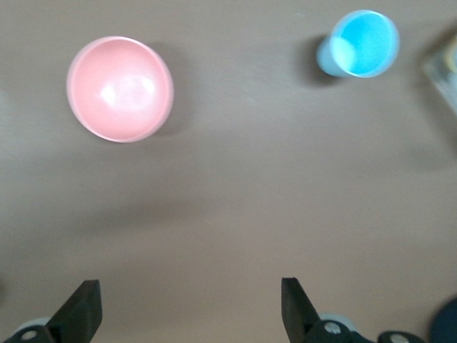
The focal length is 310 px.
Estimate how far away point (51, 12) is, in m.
0.432
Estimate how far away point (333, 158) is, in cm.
47.6
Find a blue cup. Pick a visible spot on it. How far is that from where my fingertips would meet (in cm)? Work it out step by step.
Where the fingertips would meet: at (192, 282), depth ≈ 16.4 cm
Blue cup: at (362, 46), depth ≈ 42.5 cm
Forward = object depth - fingertip depth = 42.5 - 16.4 = 26.1 cm
Right of the fingertips ≈ 21.9 cm
Down from the fingertips ≈ -23.3 cm
Total distance = √(forward² + right² + down²) = √(26.1² + 21.9² + (-23.3)²) = 41.3 cm
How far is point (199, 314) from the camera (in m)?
0.522
